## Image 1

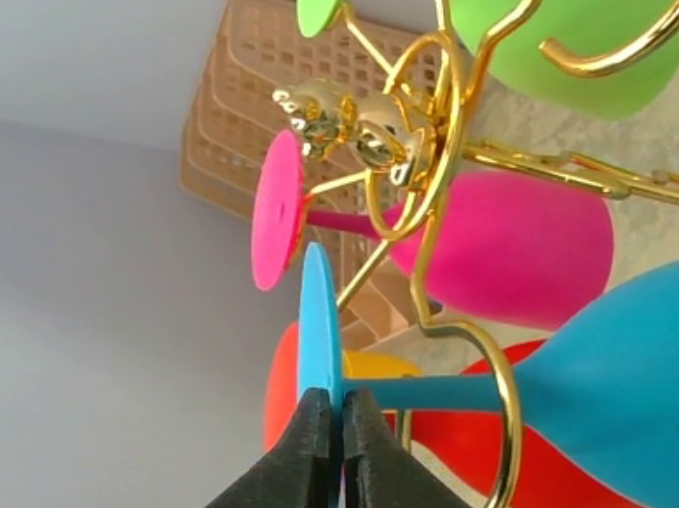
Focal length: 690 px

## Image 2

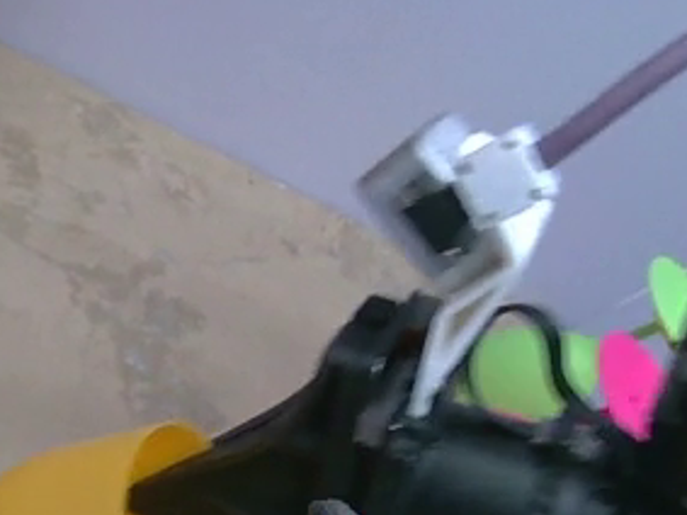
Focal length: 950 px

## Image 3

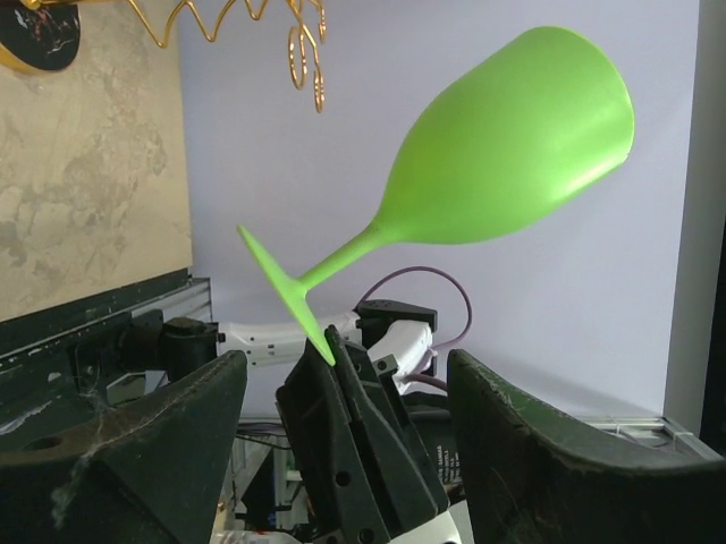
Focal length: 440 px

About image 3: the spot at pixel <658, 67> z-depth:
77.1 cm
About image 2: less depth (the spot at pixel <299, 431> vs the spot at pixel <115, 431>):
the spot at pixel <299, 431>
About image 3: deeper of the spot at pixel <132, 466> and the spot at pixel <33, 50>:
the spot at pixel <33, 50>
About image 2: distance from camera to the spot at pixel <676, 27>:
83.1 cm
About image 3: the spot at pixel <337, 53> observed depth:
81.1 cm
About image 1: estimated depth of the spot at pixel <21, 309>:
90.1 cm
